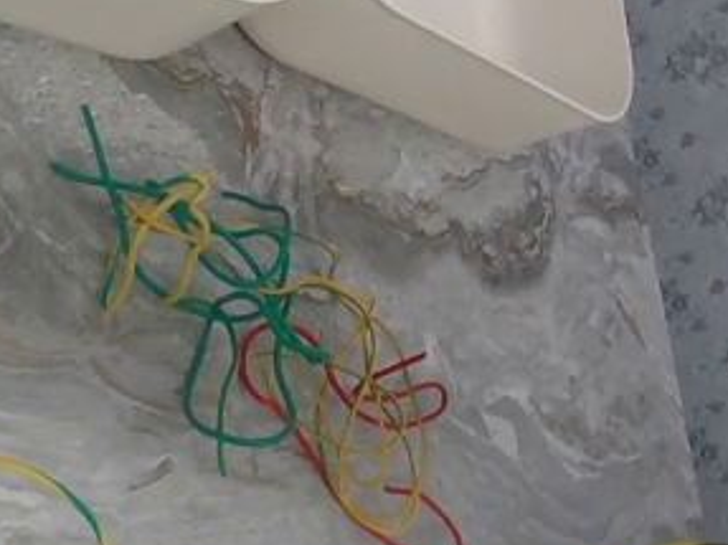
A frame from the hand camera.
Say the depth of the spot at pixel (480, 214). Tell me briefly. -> I'd estimate 584 millimeters.
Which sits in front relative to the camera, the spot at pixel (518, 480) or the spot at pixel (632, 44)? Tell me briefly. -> The spot at pixel (518, 480) is the nearer one.
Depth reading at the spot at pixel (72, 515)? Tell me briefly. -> About 332 millimeters from the camera.
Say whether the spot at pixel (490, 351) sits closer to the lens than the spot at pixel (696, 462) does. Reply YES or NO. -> YES
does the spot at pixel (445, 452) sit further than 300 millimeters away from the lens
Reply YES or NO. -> YES
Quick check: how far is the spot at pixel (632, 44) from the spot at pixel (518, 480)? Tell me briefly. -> It comes to 437 millimeters.
